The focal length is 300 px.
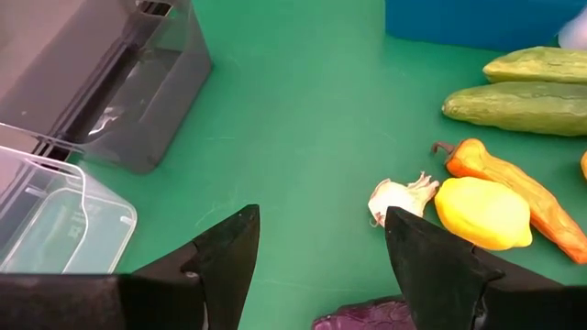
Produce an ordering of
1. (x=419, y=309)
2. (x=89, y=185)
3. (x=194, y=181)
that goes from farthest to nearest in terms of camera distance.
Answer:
(x=194, y=181) → (x=89, y=185) → (x=419, y=309)

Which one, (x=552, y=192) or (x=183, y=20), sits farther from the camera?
(x=183, y=20)

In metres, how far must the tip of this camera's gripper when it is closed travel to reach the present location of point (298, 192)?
0.174

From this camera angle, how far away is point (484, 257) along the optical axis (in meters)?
0.068

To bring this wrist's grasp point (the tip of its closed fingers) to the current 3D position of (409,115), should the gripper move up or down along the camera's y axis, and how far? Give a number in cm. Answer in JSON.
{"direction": "up", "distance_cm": 7.2}

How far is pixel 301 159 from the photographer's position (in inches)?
11.69

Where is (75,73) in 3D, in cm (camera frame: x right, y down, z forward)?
(-25.0, -10.7, 33.3)

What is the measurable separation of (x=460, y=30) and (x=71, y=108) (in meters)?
0.442

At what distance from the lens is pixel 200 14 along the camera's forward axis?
41.4 centimetres

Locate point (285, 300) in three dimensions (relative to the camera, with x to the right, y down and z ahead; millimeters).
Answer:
(-9, 109, 245)

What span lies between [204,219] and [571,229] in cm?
30.4

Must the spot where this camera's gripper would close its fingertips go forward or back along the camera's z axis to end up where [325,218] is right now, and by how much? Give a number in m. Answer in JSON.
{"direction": "forward", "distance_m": 0.159}

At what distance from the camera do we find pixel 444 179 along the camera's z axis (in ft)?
0.886

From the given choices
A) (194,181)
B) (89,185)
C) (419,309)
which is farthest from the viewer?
(194,181)

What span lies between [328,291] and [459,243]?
18.7cm

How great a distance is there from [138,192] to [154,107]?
0.090 meters

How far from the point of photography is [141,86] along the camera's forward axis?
375mm

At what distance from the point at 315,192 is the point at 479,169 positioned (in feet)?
0.459

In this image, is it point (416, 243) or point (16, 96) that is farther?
point (16, 96)

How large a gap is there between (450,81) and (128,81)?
0.388m

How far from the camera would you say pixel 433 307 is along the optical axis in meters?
0.075

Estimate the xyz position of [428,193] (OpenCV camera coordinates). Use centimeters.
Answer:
(11.4, 2.2, 25.5)

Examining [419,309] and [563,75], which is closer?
[419,309]

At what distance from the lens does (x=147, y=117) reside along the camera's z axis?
0.959 feet

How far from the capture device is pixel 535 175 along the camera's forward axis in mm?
257

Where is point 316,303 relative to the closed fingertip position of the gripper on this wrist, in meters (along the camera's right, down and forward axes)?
(0.007, 0.091, 0.131)

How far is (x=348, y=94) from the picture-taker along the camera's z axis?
0.321 metres
